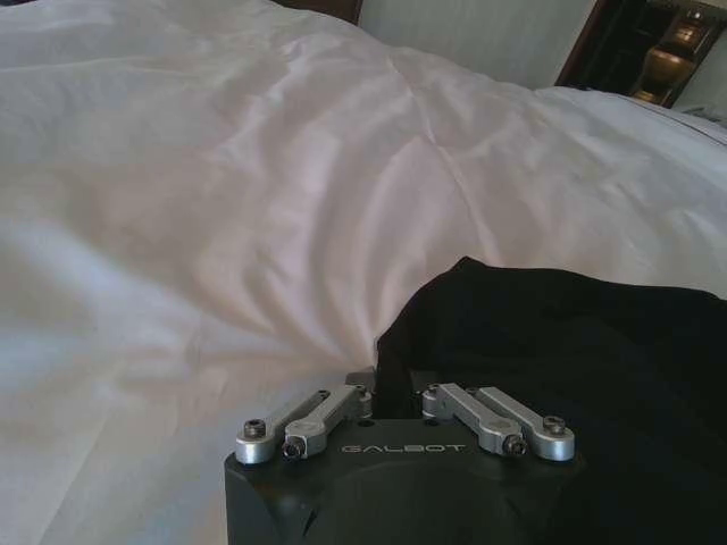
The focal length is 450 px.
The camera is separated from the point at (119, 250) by 9 in.
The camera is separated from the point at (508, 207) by 17 in.
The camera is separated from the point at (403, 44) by 117 in.
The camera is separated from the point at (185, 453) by 6 in.
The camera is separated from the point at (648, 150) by 34 in.
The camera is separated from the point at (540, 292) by 11 in.
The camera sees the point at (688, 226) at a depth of 22 in.
